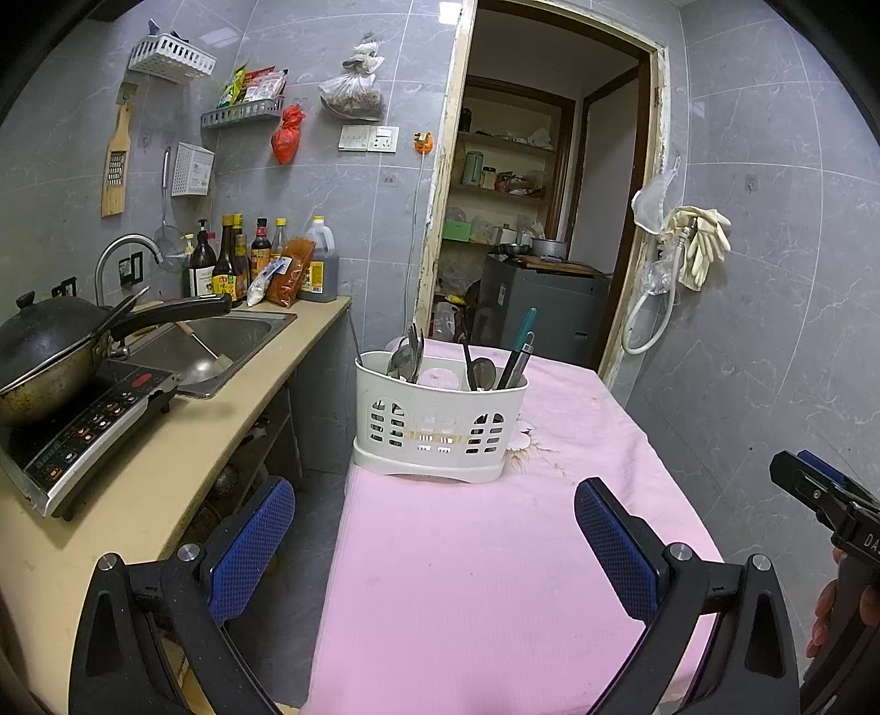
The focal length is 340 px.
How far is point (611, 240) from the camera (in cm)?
138.8
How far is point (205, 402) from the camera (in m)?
0.43
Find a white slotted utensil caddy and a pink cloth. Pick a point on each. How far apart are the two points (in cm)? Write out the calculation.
White slotted utensil caddy: at (411, 428), depth ≈ 35.2 cm
Pink cloth: at (472, 599), depth ≈ 25.5 cm
Difference across the image ≈ 15.5 cm
Depth difference = 35.2 - 25.5 = 9.7 cm
Distance = √(difference across the image² + depth difference²) = √(15.5² + 9.7²) = 18.3 cm
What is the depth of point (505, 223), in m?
2.06
